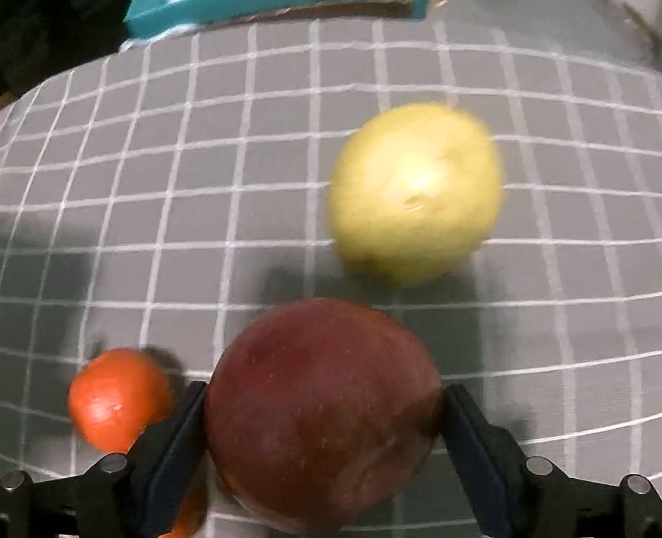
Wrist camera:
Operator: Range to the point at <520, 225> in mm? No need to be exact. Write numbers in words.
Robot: One hundred seventy-seven millimetres.
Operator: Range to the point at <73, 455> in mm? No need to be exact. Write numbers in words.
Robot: One hundred forty-three millimetres.
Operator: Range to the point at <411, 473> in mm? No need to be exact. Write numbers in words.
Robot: Ninety-three millimetres.
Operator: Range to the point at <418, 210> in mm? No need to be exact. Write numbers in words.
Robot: One hundred twenty-three millimetres.
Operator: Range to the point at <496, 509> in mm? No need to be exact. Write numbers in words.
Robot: Sixty-two millimetres.
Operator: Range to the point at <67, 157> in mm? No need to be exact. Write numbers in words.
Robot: Two hundred ten millimetres.
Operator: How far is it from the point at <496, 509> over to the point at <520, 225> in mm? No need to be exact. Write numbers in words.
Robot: One hundred fifty millimetres.
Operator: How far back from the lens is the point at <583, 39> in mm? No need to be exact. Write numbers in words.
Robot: Seven hundred ninety-four millimetres.
